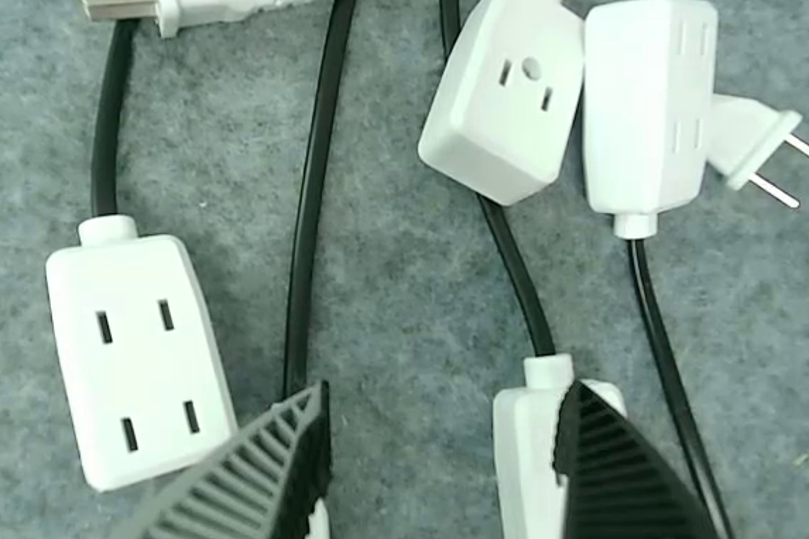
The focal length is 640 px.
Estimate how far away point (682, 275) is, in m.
0.181
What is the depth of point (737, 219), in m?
0.186
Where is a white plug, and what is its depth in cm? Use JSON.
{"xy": [134, 337], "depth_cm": 13.0}
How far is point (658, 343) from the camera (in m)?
0.175
